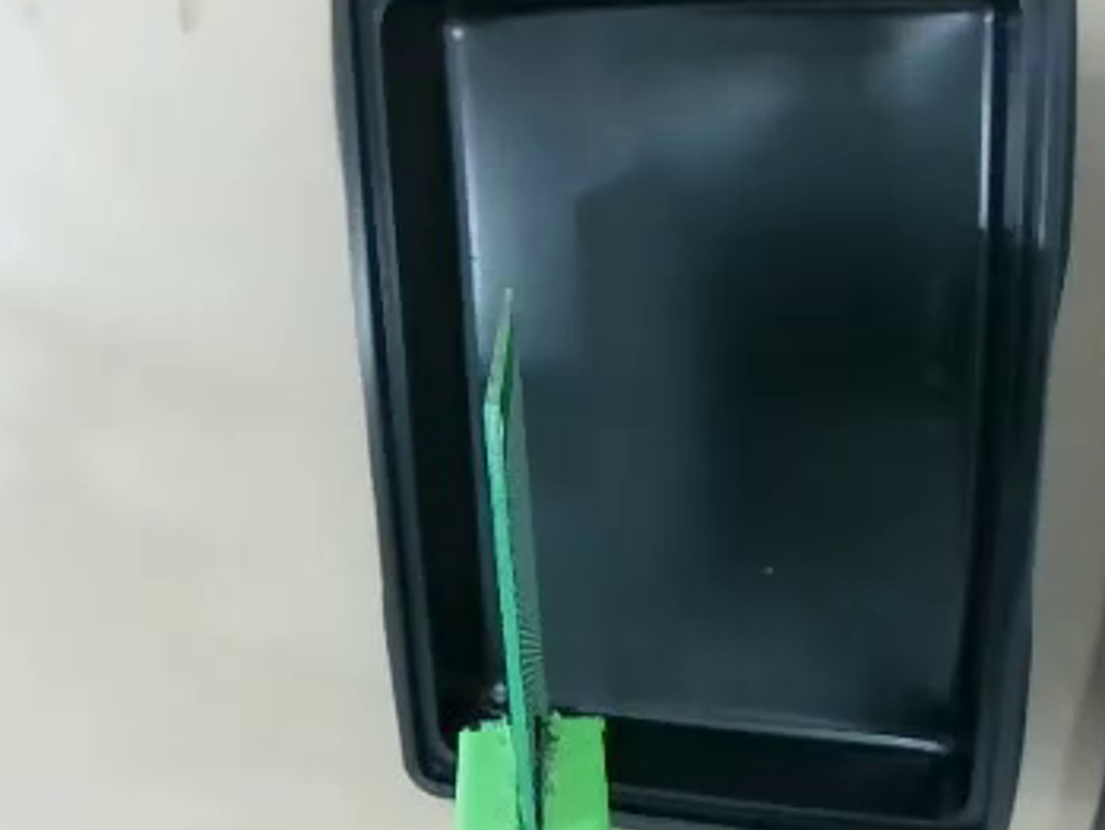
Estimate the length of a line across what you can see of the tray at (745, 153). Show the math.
Actual size: about 13.4 cm
Opposite edges: (368, 388), (1043, 388)
Size in pixels = 1043 - 368 = 675 px
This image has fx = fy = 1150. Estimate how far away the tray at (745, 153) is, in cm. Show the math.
Distance from the camera = focal length * actual size / size in pixels = 1150 * 13.4 / 675 = 22.8 cm
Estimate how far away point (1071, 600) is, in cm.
23.6
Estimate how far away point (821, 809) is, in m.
0.24
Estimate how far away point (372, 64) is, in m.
0.21
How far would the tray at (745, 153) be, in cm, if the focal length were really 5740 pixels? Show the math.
Distance from the camera = focal length * actual size / size in pixels = 5740 * 13.4 / 675 = 113.9 cm
